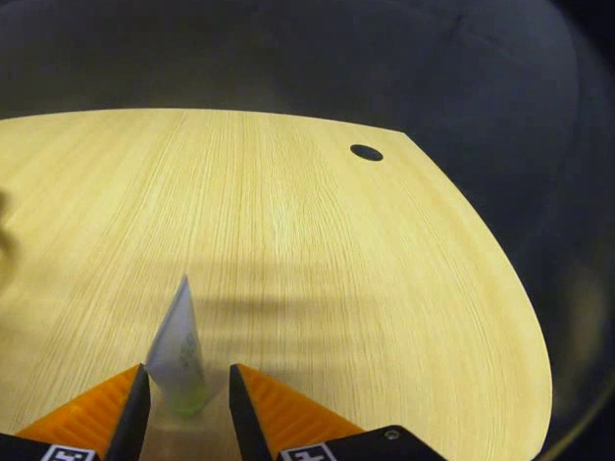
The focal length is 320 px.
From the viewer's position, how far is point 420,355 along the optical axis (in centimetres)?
23.8

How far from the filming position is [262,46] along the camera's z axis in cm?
43.7

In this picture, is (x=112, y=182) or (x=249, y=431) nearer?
(x=249, y=431)

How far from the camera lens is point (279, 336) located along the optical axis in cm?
22.1

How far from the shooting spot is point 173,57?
420 mm

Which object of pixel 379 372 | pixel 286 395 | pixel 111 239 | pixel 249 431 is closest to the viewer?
pixel 249 431

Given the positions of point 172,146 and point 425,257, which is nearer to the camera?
point 425,257

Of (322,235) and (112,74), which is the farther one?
(112,74)

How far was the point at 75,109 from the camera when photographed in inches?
17.57

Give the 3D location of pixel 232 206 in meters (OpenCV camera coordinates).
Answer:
(-0.079, -0.029, 0.328)

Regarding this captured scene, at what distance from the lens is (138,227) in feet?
0.896

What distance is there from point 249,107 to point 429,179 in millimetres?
343

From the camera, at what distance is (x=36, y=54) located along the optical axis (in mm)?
324

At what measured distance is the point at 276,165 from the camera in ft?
1.362

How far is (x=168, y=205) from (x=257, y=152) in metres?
0.177

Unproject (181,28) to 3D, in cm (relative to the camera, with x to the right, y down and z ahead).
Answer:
(-15.9, -37.2, 38.2)

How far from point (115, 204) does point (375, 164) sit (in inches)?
14.83

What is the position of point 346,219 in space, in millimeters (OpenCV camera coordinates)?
(45, -14, 354)

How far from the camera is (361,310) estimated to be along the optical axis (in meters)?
0.260

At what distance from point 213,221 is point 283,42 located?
0.371 metres

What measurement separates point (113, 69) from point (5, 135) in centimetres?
26.7

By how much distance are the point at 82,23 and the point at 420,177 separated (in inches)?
24.48

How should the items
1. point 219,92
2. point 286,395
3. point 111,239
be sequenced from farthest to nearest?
point 219,92
point 111,239
point 286,395
